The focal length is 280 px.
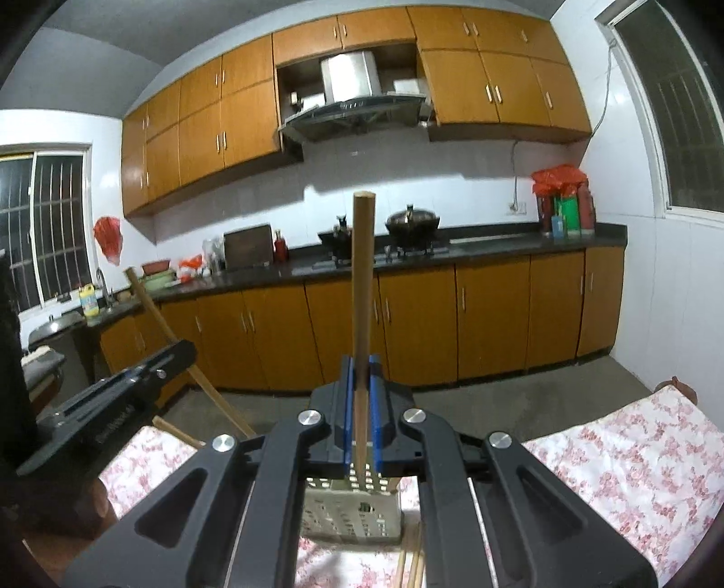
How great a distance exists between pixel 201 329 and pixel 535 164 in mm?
2581

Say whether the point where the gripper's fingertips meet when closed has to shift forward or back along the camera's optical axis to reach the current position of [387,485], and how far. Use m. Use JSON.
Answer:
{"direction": "forward", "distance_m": 0.065}

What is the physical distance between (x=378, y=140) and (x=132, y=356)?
7.121ft

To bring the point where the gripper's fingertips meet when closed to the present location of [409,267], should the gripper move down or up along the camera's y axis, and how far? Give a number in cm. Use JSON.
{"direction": "up", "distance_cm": 16.9}

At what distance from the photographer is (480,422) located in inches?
46.12

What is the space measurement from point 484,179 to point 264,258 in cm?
167.3

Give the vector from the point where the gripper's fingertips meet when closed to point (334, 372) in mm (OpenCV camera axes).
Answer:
(-149, 400, 1405)

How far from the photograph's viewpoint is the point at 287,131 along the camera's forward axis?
4.681 ft

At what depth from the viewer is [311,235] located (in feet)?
6.30

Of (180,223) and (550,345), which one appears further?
(180,223)

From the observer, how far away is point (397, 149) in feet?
5.56

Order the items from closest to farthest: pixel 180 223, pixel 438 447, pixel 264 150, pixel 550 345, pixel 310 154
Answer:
pixel 438 447 < pixel 550 345 < pixel 264 150 < pixel 310 154 < pixel 180 223

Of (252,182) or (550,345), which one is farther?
(252,182)

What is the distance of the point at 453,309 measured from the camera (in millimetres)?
1347

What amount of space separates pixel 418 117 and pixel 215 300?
1.70 meters

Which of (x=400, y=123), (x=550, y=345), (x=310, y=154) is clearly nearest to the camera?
(x=550, y=345)

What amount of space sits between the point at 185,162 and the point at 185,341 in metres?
1.99

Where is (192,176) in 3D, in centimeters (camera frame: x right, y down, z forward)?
(-115.4, -81.8, 153.3)

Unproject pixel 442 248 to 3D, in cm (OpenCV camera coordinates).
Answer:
(46.1, -25.8, 149.6)

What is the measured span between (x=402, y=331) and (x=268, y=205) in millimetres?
1328

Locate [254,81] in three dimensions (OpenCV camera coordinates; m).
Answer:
(-0.688, -1.383, 1.308)

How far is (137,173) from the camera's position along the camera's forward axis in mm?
1563

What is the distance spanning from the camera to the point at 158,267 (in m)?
1.88

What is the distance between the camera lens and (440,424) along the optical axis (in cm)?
7.4

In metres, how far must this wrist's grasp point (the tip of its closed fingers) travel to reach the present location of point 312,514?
0.22

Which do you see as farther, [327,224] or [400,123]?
[327,224]

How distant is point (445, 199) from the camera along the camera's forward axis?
68.54 inches
